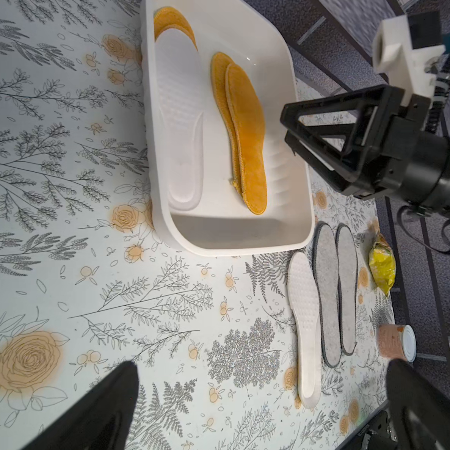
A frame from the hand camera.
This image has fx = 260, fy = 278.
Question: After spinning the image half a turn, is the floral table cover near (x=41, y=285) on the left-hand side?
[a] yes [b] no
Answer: b

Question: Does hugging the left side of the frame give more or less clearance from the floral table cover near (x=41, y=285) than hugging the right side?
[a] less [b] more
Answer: a

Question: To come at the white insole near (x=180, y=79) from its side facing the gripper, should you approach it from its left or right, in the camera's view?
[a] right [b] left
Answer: a

